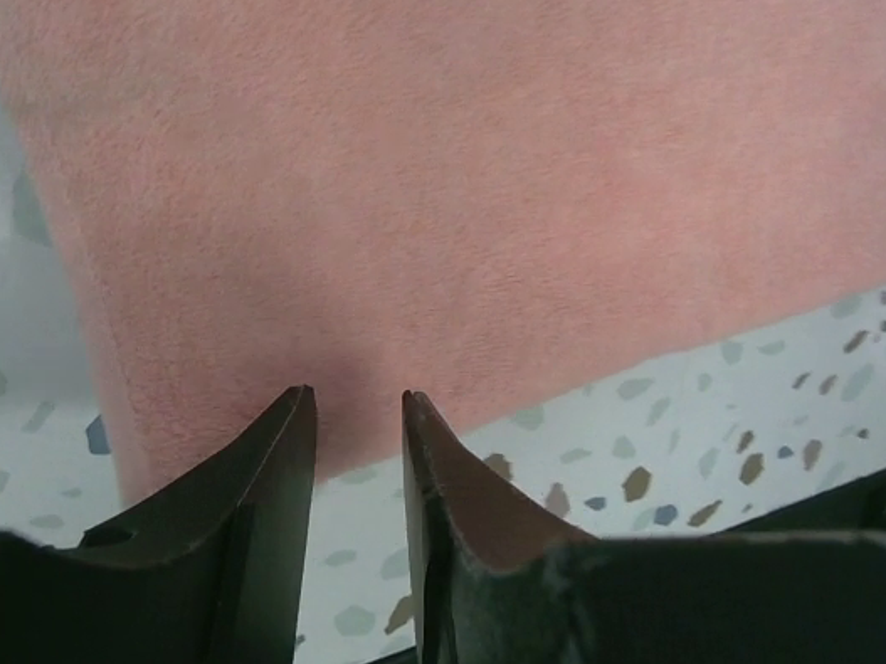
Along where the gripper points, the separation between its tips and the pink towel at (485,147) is 7.1 centimetres.
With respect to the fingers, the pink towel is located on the right.
